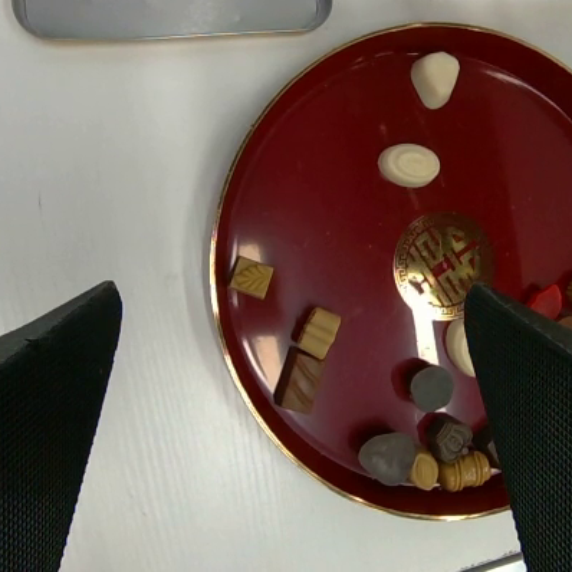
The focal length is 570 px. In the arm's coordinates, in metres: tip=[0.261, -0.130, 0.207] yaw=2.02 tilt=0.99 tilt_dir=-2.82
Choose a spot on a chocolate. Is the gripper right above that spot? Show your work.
Chocolate: at (449, 436)
Going straight down, the gripper lands at: (231, 293)
Offset right in the image: about 0.131 m
Offset up in the image: about -0.087 m
Image right, in the arm's axes = (cos(yaw), sin(yaw)) = (cos(2.02), sin(2.02)) = (-0.434, 0.901)
Image up, in the arm's axes = (-sin(yaw), cos(yaw)) = (-0.901, -0.434)
Move = offset right * image right + offset up * image up = 0.131 * (-0.434, 0.901) + (-0.087) * (-0.901, -0.434) = (0.022, 0.156) m
Goal = tip + move = (0.261, -0.130) + (0.022, 0.156) = (0.283, 0.026) m
Distance to move = sqrt(0.022^2 + 0.156^2) = 0.158 m
Lined up (within 0.02 m)? 0.158 >= 0.02, so no
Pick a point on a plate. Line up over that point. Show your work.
Plate: at (541, 194)
Going straight down, the gripper lands at: (231, 293)
Offset right in the image: about 0.208 m
Offset up in the image: about 0.065 m
Image right, in the arm's axes = (cos(yaw), sin(yaw)) = (cos(2.02), sin(2.02)) = (-0.434, 0.901)
Image up, in the arm's axes = (-sin(yaw), cos(yaw)) = (-0.901, -0.434)
Move = offset right * image right + offset up * image up = 0.208 * (-0.434, 0.901) + 0.065 * (-0.901, -0.434) = (-0.149, 0.159) m
Goal = tip + move = (0.261, -0.130) + (-0.149, 0.159) = (0.112, 0.029) m
Distance to move = sqrt((-0.149)^2 + 0.159^2) = 0.218 m
Lined up before moving (within 0.02 m)? 0.218 >= 0.02, so no
